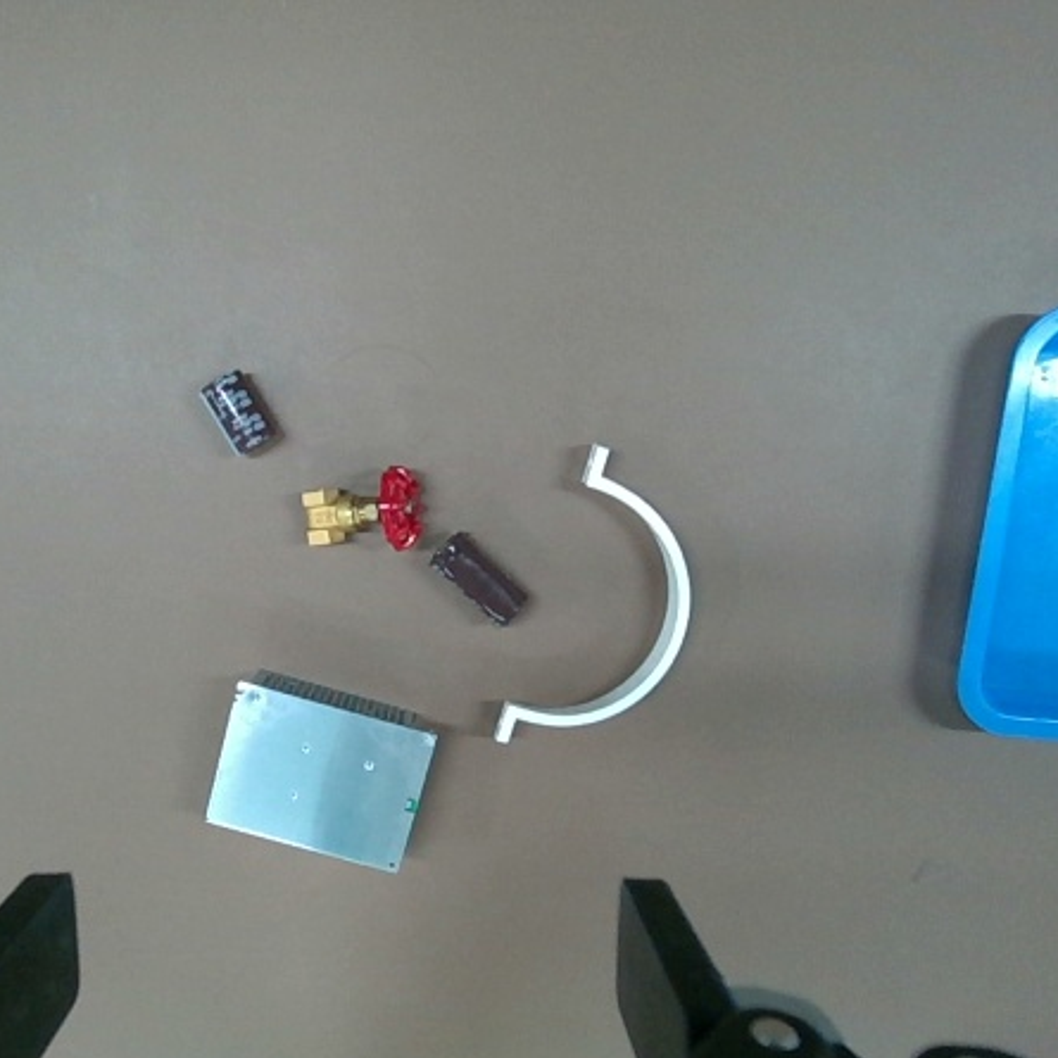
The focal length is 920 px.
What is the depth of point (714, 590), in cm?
59.8
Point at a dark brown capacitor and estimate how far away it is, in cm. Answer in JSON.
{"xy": [474, 578], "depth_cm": 58.1}
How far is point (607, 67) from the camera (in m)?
0.549
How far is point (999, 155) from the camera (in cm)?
54.8
